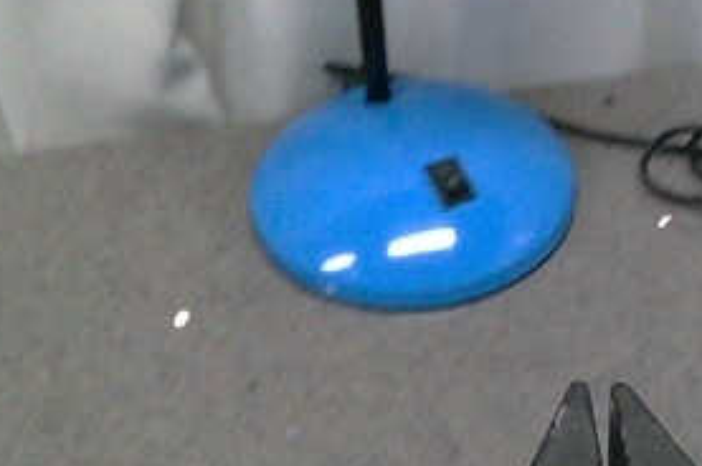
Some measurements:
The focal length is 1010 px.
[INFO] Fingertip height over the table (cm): 21
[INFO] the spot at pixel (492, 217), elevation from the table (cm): 2
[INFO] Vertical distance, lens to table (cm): 29
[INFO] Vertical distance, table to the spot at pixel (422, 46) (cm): 3
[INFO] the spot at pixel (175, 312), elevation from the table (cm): 0
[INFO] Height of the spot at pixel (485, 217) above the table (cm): 2
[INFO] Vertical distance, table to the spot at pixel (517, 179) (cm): 2
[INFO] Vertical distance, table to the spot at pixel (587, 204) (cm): 0
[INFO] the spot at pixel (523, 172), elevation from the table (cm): 2
